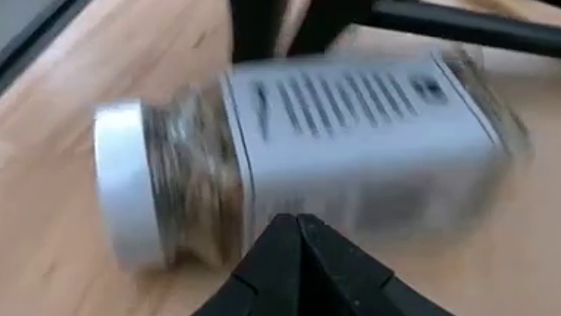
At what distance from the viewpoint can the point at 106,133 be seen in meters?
0.116

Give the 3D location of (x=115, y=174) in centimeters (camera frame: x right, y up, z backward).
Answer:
(-3.9, -0.4, -11.1)

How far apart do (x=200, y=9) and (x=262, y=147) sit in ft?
0.436

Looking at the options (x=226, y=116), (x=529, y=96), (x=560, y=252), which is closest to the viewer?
(x=226, y=116)

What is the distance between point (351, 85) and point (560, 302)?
0.082 m

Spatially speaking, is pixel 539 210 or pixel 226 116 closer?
pixel 226 116

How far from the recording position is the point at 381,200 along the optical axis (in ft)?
0.410

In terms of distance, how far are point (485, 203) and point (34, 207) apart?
5.37 inches

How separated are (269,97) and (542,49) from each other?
0.416ft

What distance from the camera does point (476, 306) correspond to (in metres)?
0.132

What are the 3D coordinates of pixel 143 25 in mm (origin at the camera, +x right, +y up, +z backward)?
(-63, 60, -215)

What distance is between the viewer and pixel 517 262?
0.142 m

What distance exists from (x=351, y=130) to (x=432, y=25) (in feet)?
0.310

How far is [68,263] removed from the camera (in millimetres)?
135

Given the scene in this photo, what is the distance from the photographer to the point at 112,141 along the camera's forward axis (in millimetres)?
114

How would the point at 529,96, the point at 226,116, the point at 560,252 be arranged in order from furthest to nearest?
the point at 529,96 > the point at 560,252 > the point at 226,116

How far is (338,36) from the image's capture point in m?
0.151

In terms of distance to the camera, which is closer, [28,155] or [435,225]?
[435,225]

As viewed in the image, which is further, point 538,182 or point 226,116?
point 538,182

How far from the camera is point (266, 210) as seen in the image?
0.381ft

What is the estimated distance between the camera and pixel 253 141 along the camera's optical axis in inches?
4.56

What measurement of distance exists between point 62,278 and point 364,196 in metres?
0.087

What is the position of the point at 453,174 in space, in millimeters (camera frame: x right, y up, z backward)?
(44, -4, -126)
